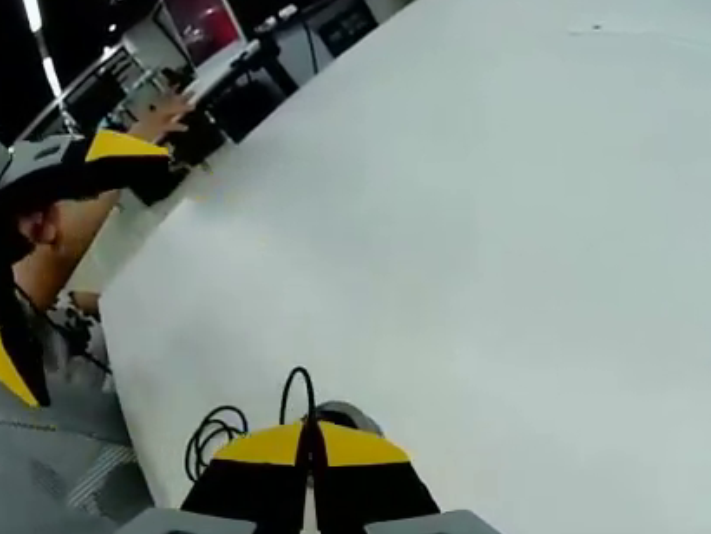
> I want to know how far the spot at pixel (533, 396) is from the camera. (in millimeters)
135
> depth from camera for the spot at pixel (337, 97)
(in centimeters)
47.0
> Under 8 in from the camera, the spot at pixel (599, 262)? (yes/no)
yes
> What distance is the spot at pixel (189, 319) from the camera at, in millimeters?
290
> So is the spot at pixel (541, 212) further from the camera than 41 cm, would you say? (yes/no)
no
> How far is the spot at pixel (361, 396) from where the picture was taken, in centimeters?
17.5
